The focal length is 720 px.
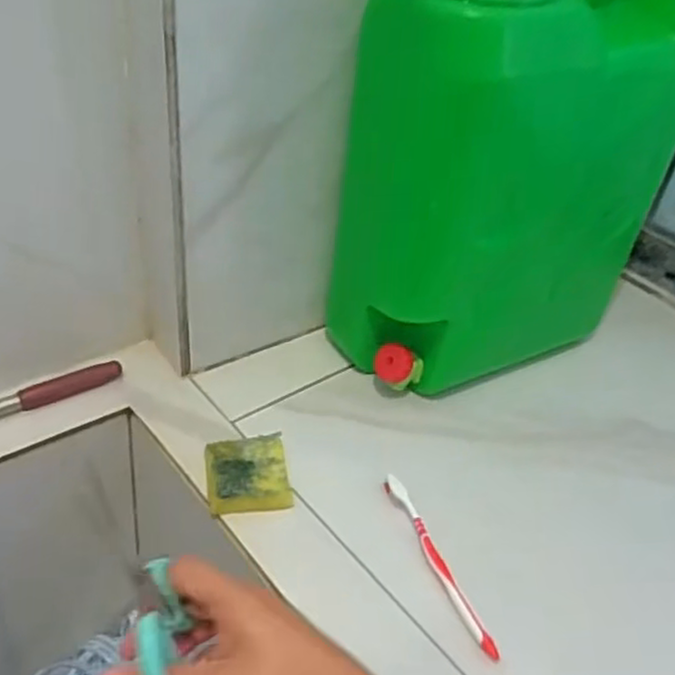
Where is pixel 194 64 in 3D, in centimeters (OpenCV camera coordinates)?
(-11.8, -22.4, 60.4)

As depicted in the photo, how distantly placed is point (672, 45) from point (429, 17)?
0.241 meters

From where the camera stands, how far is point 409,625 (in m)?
0.565

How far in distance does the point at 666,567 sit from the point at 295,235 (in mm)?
481

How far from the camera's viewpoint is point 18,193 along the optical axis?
2.023 feet

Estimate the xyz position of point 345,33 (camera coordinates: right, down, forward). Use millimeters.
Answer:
(7, -265, 647)

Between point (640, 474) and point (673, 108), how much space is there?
350mm

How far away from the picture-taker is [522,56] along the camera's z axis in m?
0.547

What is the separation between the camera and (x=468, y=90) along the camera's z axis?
0.568 meters

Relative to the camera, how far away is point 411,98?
1.947ft

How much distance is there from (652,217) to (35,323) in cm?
75.8

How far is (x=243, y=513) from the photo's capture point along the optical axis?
2.012ft

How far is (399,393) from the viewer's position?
761 millimetres

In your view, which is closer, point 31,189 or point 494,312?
point 31,189

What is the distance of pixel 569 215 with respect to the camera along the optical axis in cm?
67.5

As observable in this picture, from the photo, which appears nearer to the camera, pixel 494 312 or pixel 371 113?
pixel 371 113

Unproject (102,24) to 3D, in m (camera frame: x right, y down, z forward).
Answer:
(-0.191, -0.254, 0.596)

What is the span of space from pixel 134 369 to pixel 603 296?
51.5cm

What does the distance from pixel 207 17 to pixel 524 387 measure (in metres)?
0.483

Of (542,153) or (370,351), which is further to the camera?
(370,351)

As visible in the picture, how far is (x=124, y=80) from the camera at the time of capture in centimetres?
63.0
